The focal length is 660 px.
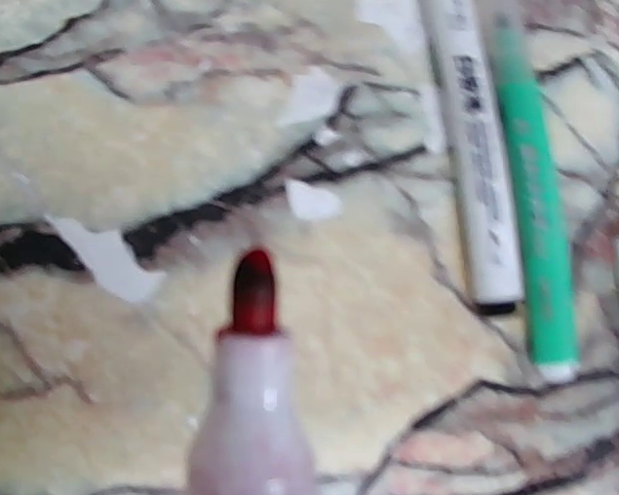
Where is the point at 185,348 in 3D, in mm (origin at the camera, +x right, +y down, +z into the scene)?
(-31, 25, 161)

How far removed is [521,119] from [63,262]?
145mm

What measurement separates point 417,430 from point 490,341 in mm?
37

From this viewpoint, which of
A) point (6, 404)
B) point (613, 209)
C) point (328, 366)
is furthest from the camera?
point (613, 209)

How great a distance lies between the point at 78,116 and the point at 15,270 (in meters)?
0.04

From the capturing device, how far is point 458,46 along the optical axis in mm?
190

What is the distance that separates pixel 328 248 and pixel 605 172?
12.6 centimetres

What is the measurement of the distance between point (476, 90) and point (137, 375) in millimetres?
127

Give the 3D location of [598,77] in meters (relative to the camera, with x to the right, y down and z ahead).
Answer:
(0.118, -0.068, 0.237)

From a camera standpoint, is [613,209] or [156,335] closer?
[156,335]

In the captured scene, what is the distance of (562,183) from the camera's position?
0.723ft

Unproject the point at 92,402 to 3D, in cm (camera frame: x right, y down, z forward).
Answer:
(-5.3, 3.8, 15.0)

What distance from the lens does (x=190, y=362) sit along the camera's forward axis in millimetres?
161

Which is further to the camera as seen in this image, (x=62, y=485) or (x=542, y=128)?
(x=542, y=128)

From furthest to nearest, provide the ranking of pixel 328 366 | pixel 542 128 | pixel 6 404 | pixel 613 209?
pixel 613 209, pixel 542 128, pixel 328 366, pixel 6 404

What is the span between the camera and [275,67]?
178 mm

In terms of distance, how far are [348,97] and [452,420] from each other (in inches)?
3.99

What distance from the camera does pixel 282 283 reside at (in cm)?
17.3

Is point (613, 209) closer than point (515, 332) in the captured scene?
No

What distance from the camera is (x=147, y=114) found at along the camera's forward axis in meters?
0.16

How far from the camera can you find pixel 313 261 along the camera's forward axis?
0.18 metres

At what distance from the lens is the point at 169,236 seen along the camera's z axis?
16.2 centimetres

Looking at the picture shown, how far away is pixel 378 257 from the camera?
185 mm
